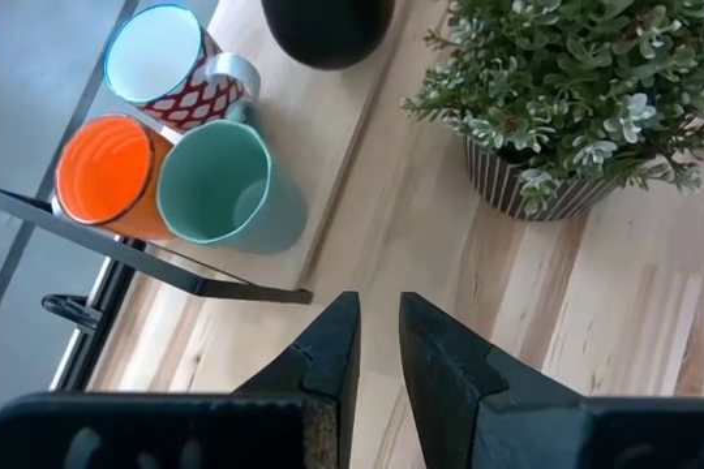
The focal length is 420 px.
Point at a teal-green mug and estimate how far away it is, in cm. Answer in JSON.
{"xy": [231, 201], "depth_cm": 36.7}
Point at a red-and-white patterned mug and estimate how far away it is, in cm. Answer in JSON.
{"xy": [181, 80], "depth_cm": 30.1}
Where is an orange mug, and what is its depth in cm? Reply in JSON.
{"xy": [115, 151], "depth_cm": 32.6}
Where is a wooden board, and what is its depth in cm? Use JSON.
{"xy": [314, 102], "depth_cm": 39.3}
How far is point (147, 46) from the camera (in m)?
0.32
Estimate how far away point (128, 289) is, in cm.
45.3
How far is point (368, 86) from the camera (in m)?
0.38
